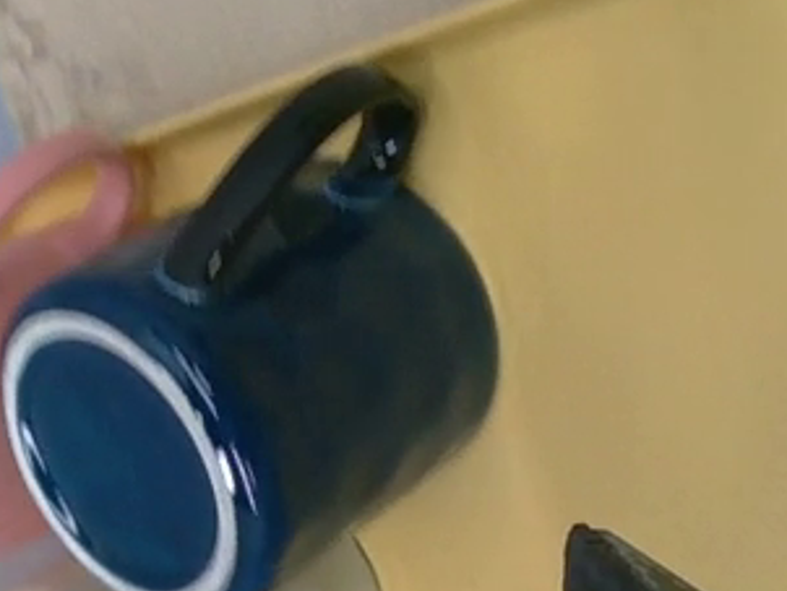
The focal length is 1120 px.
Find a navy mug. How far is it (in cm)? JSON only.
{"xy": [248, 365], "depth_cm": 21.9}
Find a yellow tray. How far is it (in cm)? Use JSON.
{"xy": [754, 160], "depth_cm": 21.7}
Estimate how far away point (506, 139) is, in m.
0.248
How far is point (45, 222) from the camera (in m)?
0.303
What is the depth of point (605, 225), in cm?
24.2
